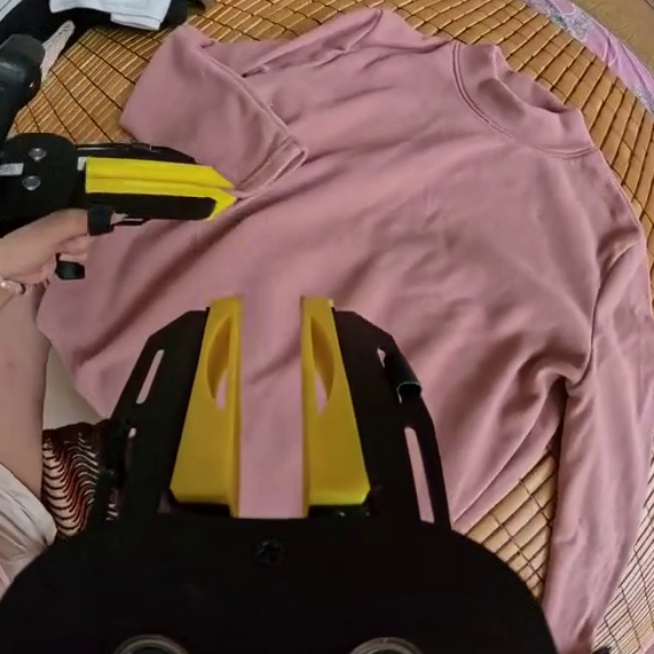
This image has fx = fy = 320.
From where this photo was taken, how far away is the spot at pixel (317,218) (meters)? 0.310 metres
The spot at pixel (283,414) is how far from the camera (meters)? 0.291 metres
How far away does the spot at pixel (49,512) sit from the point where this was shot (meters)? 0.298 metres
